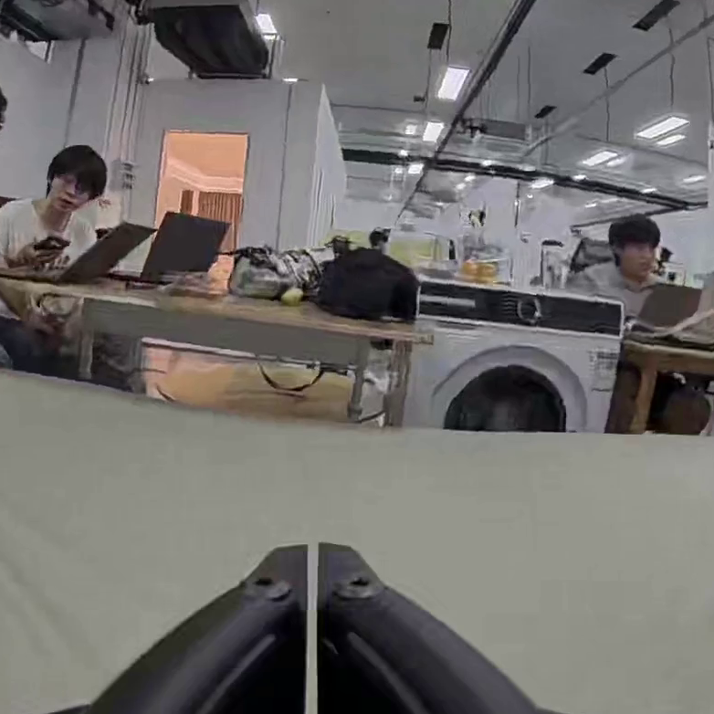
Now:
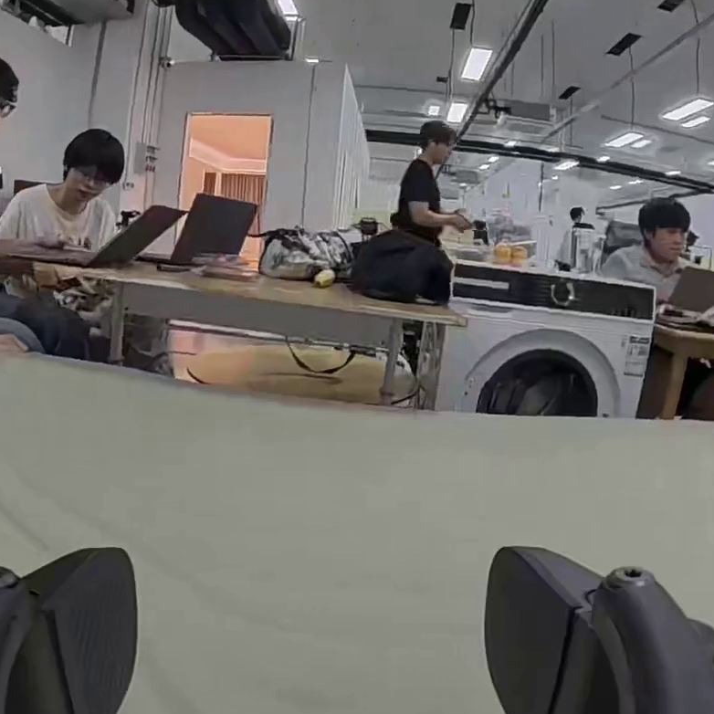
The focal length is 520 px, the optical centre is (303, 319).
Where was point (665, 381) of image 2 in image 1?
[634, 395]
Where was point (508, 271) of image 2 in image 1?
[474, 288]
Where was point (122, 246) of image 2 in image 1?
[92, 264]
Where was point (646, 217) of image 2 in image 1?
[616, 234]
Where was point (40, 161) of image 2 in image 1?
[14, 176]
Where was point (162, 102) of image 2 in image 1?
[139, 120]
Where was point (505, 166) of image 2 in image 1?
[481, 185]
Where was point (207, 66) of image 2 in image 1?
[185, 83]
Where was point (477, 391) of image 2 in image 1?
[445, 407]
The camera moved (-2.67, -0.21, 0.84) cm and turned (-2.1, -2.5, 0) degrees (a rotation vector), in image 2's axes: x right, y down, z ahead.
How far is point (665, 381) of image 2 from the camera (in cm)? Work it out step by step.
Same point in image 1: (634, 395)
Lens distortion: too large to triangulate
Depth by eye ≈ 127.0 cm
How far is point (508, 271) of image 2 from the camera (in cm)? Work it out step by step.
Same point in image 1: (474, 288)
Lens distortion: too large to triangulate
Depth by eye ≈ 124.9 cm
